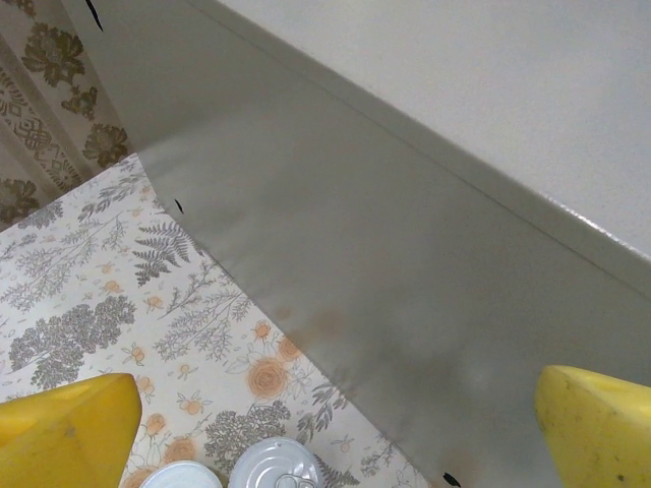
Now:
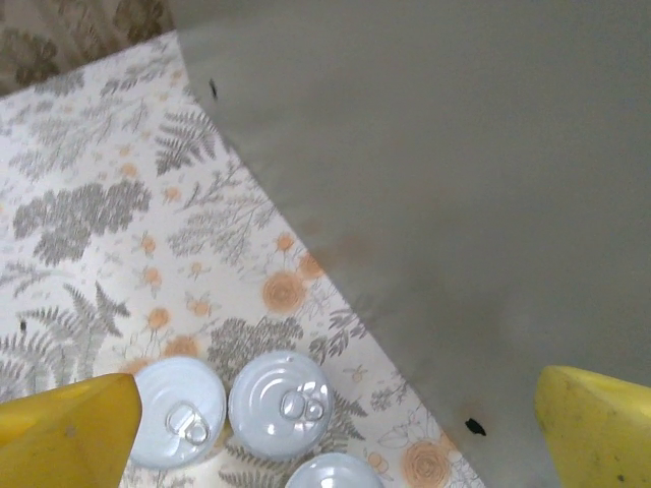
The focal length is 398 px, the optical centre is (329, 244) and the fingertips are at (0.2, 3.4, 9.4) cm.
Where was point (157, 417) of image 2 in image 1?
out of view
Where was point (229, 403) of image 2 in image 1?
out of view
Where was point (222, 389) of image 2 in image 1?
[219, 486]
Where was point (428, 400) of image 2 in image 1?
[413, 457]
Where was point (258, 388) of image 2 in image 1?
[253, 479]
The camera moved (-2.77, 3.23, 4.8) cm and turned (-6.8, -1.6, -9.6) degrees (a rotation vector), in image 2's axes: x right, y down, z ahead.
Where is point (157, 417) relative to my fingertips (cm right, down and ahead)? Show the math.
Match in image 1: out of view, so can't triangulate
Depth: about 27.1 cm
Right of the camera = (x - centre x) * depth / focal length = (157 - 329) * 27.1 / 398 = -11.7 cm
Down from the camera = (y - centre y) * depth / focal length = (417 - 244) * 27.1 / 398 = 11.8 cm
Offset = (right, down, depth) - fingertips = (-11.7, 11.8, 27.1) - (0.2, 3.4, 9.4) = (-11.9, 8.4, 17.7) cm
If I closed now, would that point be between the fingertips? no
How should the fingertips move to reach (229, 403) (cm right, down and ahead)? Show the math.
Match in image 1: out of view, so can't triangulate
Depth: about 28.0 cm
Right of the camera = (x - centre x) * depth / focal length = (229 - 329) * 28.0 / 398 = -7.0 cm
Down from the camera = (y - centre y) * depth / focal length = (403 - 244) * 28.0 / 398 = 11.2 cm
Offset = (right, down, depth) - fingertips = (-7.0, 11.2, 28.0) - (0.2, 3.4, 9.4) = (-7.2, 7.8, 18.6) cm
If I closed now, would that point be between the fingertips? no
